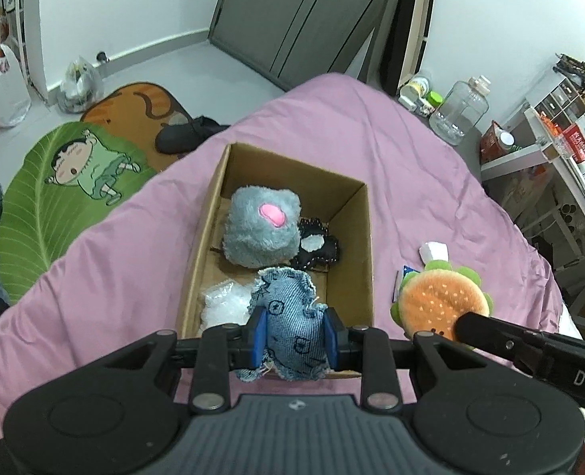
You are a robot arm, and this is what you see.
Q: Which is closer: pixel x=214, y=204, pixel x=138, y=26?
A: pixel x=214, y=204
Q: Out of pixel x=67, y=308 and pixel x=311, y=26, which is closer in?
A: pixel x=67, y=308
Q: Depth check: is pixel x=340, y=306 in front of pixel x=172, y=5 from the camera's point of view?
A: yep
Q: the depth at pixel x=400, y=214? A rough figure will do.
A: approximately 451 mm
